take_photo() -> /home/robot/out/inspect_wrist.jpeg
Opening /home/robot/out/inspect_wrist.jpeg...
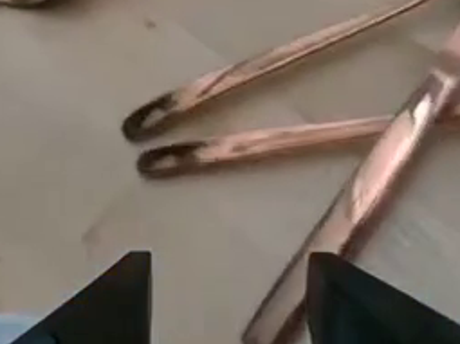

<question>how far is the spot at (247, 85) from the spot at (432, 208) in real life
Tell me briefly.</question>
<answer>Looks like 8.2 centimeters.</answer>
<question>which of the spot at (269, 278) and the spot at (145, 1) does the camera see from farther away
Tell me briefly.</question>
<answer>The spot at (145, 1) sits farther back.</answer>
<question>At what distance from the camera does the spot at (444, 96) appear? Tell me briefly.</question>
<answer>Roughly 20.2 centimeters from the viewpoint.</answer>
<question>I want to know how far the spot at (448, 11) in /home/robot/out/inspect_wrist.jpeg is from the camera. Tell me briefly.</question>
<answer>21.8 centimeters from the camera.</answer>
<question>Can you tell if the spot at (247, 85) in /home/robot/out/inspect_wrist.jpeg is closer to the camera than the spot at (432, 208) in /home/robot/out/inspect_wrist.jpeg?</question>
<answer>no</answer>
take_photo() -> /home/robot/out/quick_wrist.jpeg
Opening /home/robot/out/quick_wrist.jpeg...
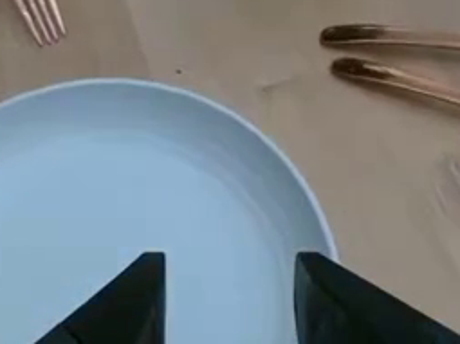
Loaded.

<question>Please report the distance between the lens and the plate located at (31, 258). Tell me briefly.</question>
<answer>Depth: 24.9 centimeters.</answer>
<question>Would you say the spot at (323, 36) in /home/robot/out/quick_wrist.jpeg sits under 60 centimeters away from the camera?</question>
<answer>yes</answer>
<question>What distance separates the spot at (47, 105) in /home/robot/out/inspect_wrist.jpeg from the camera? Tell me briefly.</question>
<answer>Maybe 25.9 centimeters.</answer>
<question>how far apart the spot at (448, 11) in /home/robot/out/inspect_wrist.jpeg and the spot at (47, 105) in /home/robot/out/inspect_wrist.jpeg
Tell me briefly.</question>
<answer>It comes to 16.9 centimeters.</answer>
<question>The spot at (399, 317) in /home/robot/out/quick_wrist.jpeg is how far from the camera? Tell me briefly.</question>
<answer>That's 8.0 centimeters.</answer>
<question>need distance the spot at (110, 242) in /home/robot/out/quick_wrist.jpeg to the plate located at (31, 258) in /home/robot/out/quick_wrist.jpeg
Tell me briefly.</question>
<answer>3.5 centimeters</answer>
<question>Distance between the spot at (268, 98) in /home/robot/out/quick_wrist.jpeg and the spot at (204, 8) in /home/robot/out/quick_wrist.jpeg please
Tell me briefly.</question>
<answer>Roughly 6.8 centimeters in a straight line.</answer>
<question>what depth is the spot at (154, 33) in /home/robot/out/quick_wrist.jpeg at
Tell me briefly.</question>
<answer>31.4 centimeters from the camera.</answer>
